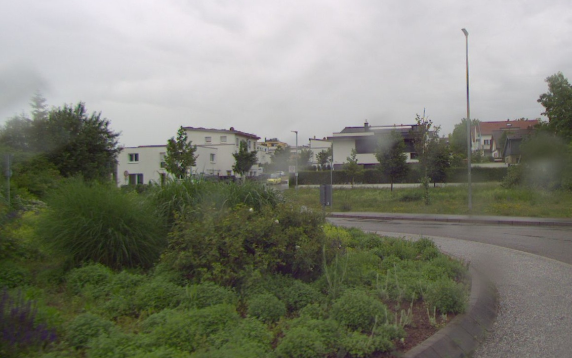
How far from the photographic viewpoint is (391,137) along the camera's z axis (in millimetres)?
44708

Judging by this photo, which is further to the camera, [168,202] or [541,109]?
[541,109]

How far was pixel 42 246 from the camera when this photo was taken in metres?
6.57

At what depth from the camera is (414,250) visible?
7872mm

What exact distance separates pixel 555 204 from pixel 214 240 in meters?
21.9

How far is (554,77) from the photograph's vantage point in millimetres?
42469

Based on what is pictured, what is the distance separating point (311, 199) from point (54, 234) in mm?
31708

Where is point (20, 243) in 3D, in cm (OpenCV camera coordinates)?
(-343, 79, 696)

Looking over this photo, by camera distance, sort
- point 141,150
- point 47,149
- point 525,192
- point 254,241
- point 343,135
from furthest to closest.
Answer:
point 141,150
point 343,135
point 47,149
point 525,192
point 254,241

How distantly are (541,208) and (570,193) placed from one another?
40.9ft

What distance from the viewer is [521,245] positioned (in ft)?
34.6

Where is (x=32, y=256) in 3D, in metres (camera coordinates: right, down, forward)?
(-3.63, 1.07, 7.68)

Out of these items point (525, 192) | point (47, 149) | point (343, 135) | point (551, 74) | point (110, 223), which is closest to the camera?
point (110, 223)

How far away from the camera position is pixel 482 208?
21.3 metres

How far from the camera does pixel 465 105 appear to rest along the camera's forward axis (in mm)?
21279

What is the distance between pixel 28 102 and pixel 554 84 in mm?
44390

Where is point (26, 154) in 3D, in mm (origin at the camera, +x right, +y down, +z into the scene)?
(-16834, -1613, 34537)

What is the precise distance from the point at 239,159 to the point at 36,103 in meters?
36.4

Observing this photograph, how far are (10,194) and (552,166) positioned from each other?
40.5 m

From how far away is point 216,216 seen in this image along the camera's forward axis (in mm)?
5991

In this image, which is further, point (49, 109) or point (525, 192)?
point (49, 109)

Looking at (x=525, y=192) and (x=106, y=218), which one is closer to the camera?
(x=106, y=218)

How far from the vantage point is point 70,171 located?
3840 centimetres
